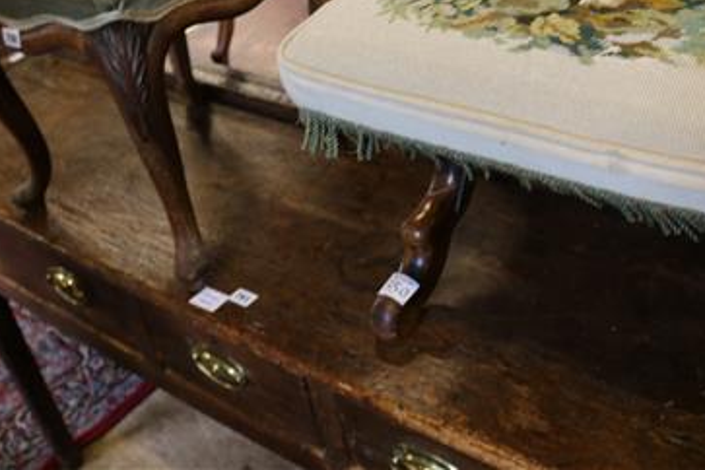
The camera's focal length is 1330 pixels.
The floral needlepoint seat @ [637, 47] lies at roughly 1.124 m from the camera.
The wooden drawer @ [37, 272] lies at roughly 1.812 m from the camera.
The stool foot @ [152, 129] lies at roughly 1.481 m from the camera.
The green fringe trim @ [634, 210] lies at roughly 1.125 m from the camera.
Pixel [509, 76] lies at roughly 1.126 m from the camera.
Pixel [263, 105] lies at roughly 2.015 m from the camera.
